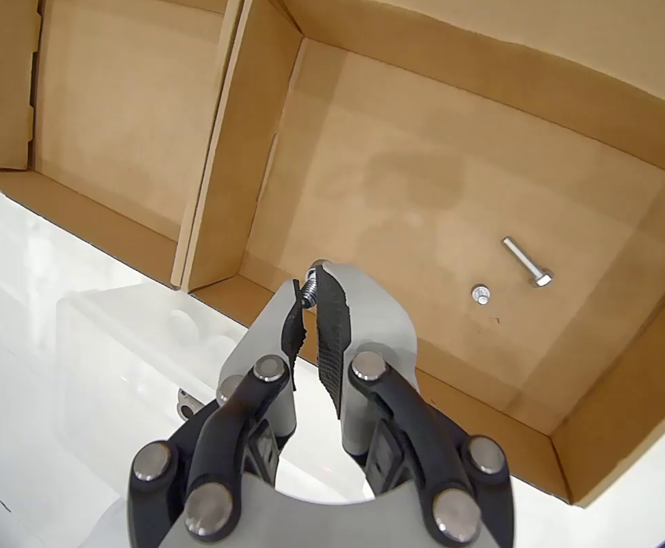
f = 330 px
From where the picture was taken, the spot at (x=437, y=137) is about 23 centimetres away.
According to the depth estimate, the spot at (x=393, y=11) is 17 centimetres from the camera.
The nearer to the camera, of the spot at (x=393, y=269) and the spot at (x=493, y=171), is the spot at (x=493, y=171).
